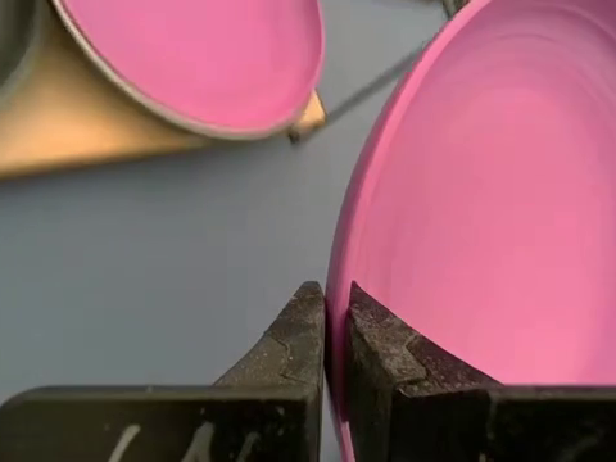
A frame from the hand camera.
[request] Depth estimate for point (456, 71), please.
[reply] Approx. 12.8 cm.
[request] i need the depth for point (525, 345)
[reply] Approx. 16.2 cm.
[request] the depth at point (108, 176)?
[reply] Approx. 28.3 cm.
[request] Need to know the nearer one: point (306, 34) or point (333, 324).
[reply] Point (333, 324).
